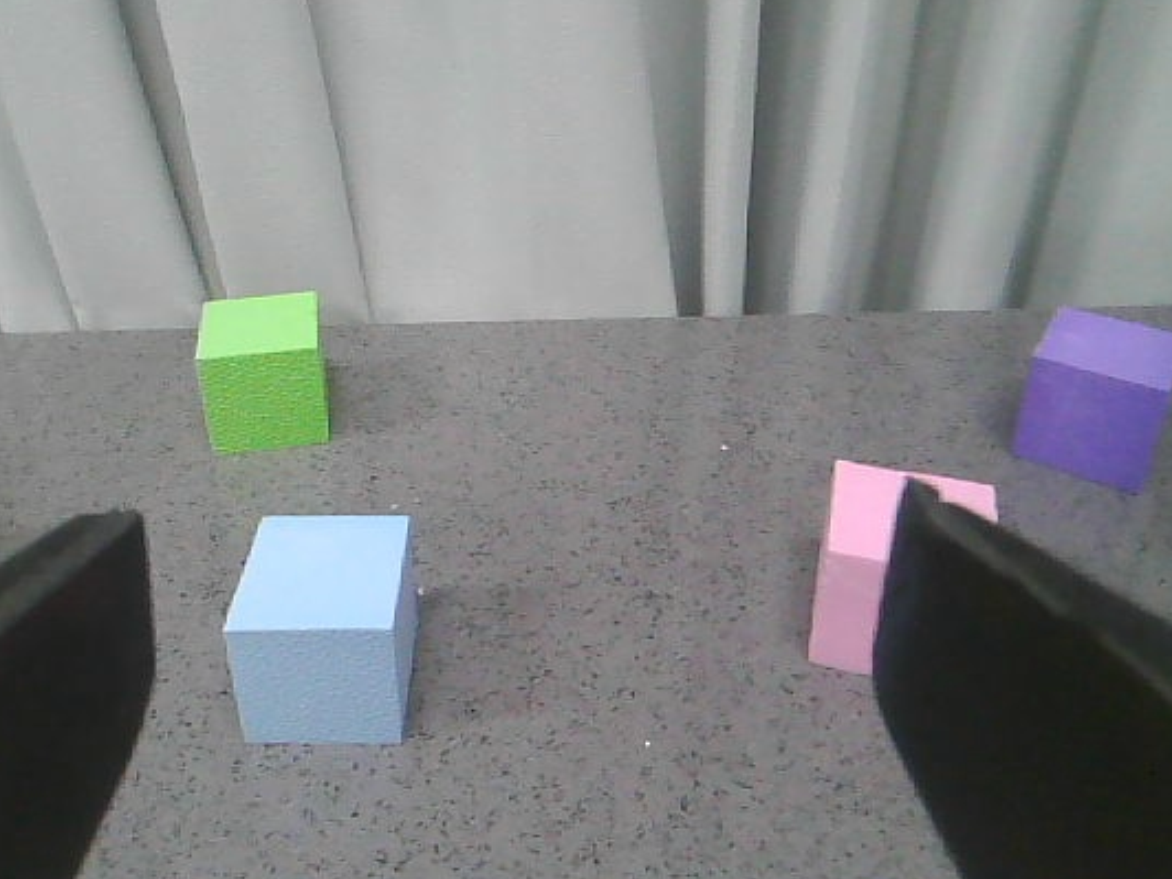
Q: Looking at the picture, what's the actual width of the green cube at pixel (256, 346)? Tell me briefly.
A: About 6.1 cm across.
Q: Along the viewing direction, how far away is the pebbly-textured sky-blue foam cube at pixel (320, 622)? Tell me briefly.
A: The depth is 38.3 cm.
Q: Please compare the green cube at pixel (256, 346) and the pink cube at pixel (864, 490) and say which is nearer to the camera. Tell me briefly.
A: The pink cube, I think.
